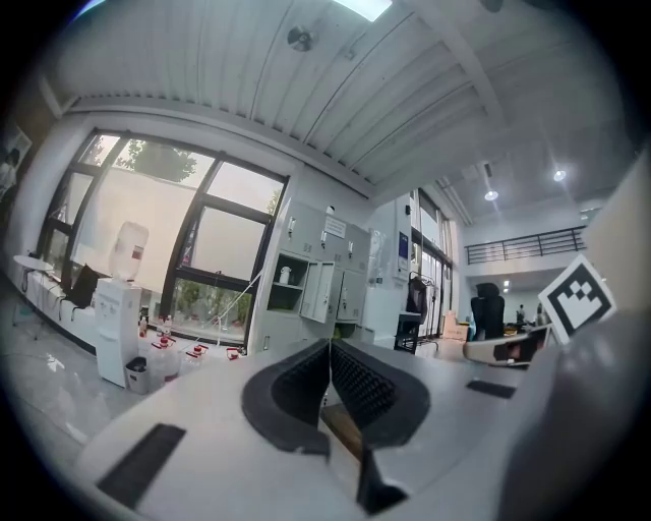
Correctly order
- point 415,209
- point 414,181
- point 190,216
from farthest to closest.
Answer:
point 415,209 > point 414,181 > point 190,216

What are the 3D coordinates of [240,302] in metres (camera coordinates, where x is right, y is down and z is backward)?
(-0.988, 0.453, -1.578)

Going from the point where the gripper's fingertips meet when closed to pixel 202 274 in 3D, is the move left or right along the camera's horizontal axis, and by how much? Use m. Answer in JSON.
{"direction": "left", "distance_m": 1.321}

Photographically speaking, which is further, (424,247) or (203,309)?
(424,247)

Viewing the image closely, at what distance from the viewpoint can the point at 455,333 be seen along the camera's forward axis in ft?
11.147

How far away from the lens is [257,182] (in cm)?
180.8

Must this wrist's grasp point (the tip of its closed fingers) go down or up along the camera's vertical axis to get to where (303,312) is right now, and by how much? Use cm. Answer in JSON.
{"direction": "down", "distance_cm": 32.0}

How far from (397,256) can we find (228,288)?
8.274 ft

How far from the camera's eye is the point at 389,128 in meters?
1.299

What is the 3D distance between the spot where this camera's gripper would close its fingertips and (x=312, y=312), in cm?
98.5

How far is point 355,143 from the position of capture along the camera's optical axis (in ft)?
5.275

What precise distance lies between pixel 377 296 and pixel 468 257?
5.794 metres

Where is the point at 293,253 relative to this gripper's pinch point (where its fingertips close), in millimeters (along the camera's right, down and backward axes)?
(-269, -122, -1037)

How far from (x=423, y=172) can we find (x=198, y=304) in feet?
9.540

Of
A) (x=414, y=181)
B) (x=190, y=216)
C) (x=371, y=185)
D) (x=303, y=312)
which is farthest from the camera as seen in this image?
(x=371, y=185)

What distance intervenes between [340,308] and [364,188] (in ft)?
5.907

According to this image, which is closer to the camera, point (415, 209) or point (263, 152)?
point (263, 152)

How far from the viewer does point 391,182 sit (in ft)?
6.337

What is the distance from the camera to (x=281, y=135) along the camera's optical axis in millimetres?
1535

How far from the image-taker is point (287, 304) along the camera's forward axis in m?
1.432

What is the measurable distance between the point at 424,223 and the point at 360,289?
3704 millimetres

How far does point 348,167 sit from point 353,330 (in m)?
2.135

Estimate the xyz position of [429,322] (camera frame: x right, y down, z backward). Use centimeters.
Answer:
(267.4, 155.7, -345.9)

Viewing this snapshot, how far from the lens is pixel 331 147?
5.659 feet

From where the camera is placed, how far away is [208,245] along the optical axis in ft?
4.959

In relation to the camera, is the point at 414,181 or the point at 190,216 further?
the point at 414,181

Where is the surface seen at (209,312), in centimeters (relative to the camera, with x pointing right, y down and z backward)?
(-127.6, 53.9, -136.9)
